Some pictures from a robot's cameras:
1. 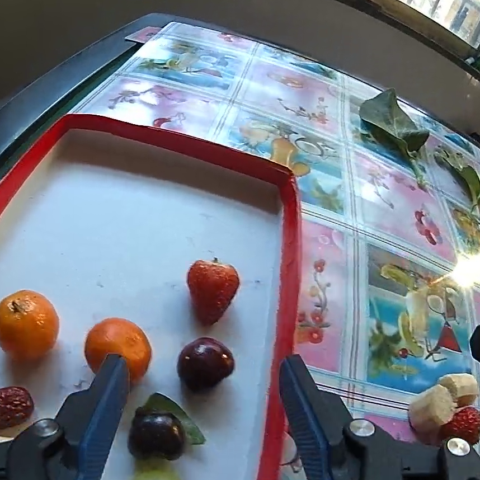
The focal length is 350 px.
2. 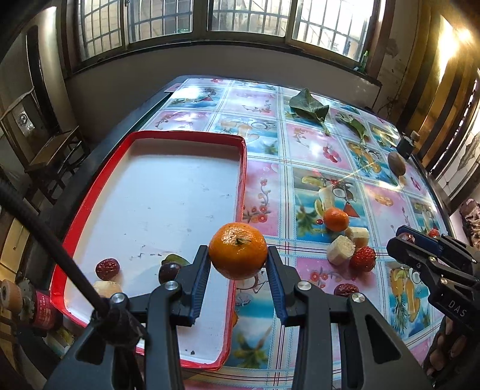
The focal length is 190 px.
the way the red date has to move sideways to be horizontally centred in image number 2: left.
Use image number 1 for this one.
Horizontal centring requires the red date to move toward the right.
